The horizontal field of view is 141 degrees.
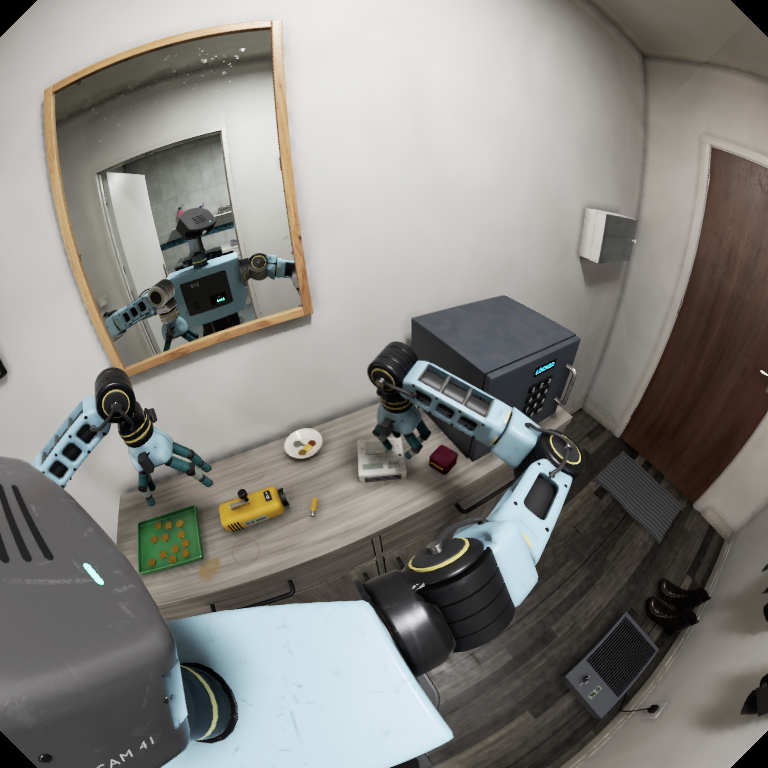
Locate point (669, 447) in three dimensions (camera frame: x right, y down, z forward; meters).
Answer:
(1.868, 0.416, 1.403)

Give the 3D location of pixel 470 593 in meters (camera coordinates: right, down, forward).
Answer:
(0.069, 0.168, 0.204)

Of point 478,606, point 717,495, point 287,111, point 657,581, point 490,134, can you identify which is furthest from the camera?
point 717,495

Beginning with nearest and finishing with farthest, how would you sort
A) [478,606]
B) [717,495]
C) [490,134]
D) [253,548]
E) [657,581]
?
[478,606] → [253,548] → [490,134] → [657,581] → [717,495]

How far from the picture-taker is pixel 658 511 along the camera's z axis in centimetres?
128.2

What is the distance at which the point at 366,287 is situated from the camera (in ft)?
2.500

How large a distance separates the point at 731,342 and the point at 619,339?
2.588ft

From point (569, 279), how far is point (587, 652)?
1683mm

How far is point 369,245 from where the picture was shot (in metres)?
0.701

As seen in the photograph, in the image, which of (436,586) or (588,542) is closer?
(436,586)

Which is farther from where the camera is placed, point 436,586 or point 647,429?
point 647,429

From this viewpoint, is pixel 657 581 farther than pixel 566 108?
Yes

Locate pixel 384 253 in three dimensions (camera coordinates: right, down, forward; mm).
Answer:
(1, -325, 730)

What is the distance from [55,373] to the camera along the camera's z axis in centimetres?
44.8

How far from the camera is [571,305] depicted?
1.267 meters

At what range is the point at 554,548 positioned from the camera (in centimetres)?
128.3

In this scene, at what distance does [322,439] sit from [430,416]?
0.318 meters

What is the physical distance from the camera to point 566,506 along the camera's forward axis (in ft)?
4.803

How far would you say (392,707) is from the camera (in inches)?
4.84

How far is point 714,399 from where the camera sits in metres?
1.053

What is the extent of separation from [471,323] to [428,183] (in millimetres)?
383

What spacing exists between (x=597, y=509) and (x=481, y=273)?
1505 mm

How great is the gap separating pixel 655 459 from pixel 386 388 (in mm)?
2176
